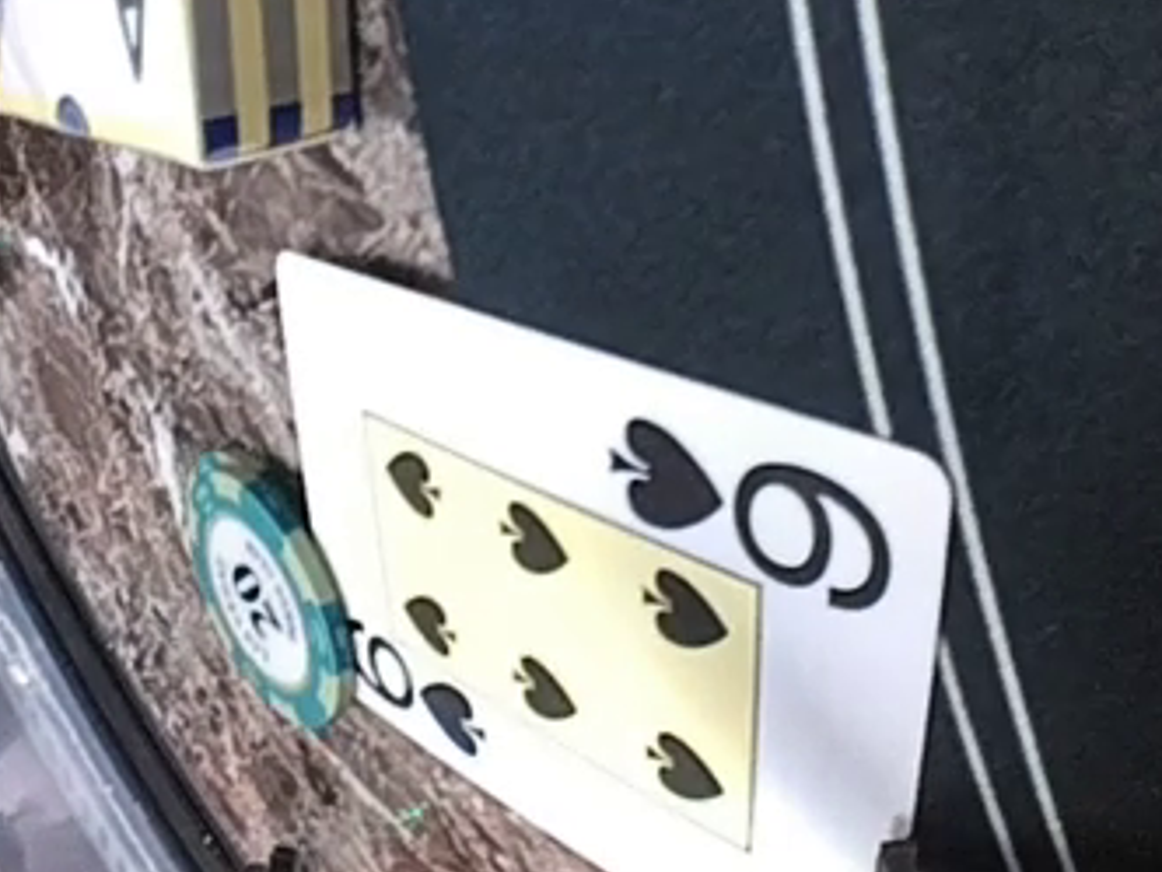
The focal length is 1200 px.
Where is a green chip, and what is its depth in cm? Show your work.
Pixel: (264, 576)
Edges: (207, 457), (331, 720)
Size in pixels = √((331 - 207)² + (720 - 457)²) = 291 px
Actual size ≈ 4.1 cm
Distance = focal length · actual size / size in pixels = 1200 · 4.1 / 291 = 16.9 cm
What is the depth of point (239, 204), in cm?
14.8
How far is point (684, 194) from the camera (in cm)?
9.1
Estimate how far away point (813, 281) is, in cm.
8.5
